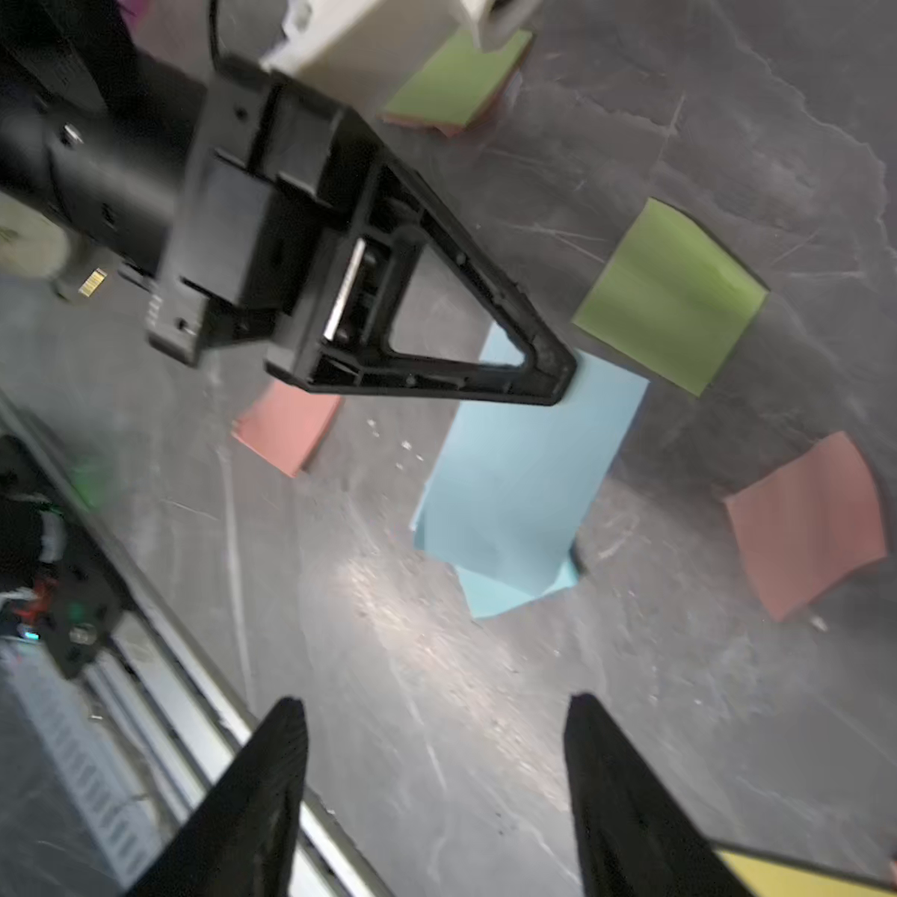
**Question:** If the arm must grab whichever item is horizontally nearer the left edge of the image, which does it take, the pink page located at (806,518) or the green page located at (671,303)?
**Answer:** the green page

**Question:** Numbering them 1 and 2 from the left in this photo, which gets number 1, the green page located at (671,303) or the pink page located at (806,518)?
**Answer:** the green page

**Question:** Towing the green page located at (671,303) and the blue page located at (522,465) away from the lens together, is the green page located at (671,303) the trailing one?
**Answer:** no

